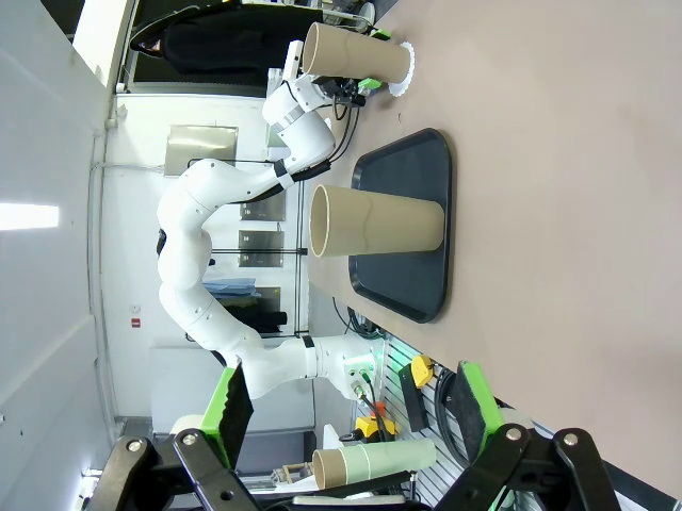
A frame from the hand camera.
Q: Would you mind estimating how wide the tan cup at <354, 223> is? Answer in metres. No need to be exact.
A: 0.07
